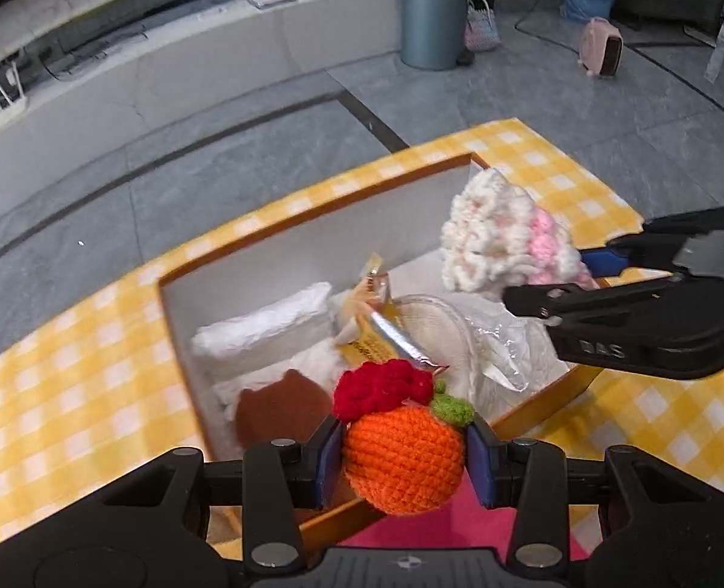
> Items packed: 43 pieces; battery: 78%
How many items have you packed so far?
43 pieces
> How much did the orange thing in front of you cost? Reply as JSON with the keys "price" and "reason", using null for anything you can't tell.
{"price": null, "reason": "I can't tell the price from the photo"}
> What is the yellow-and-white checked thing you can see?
A tablecloth
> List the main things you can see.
Open box, crocheted items, packets, checked tablecloth, black grippers
> depth of point x=131, y=554
Report lengths in meters.
Its depth is about 0.05 metres.
> How far is point x=131, y=554 to the yellow snack packet near x=374, y=337 (meters)?
I get 0.28 metres.
